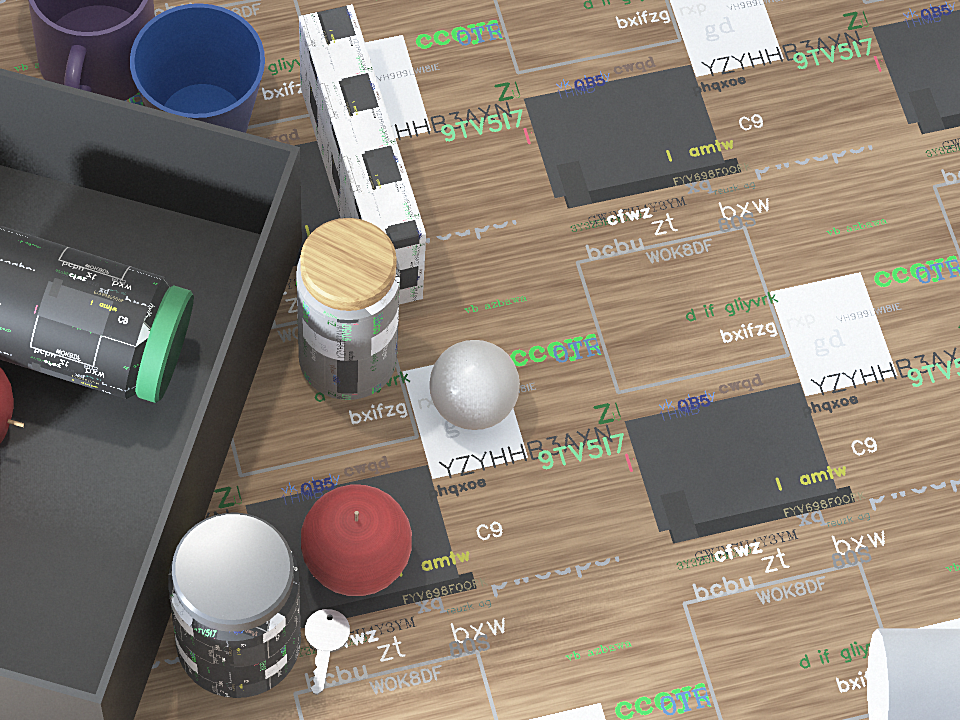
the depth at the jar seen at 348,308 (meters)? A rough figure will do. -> 1.8
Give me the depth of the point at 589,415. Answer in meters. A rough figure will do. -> 2.0
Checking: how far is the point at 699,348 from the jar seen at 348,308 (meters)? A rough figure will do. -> 0.3
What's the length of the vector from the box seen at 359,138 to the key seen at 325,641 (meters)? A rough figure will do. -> 0.3
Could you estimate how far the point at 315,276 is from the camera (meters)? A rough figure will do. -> 1.8
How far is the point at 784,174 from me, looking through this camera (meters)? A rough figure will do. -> 2.0
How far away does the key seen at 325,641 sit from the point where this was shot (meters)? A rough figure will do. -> 1.9
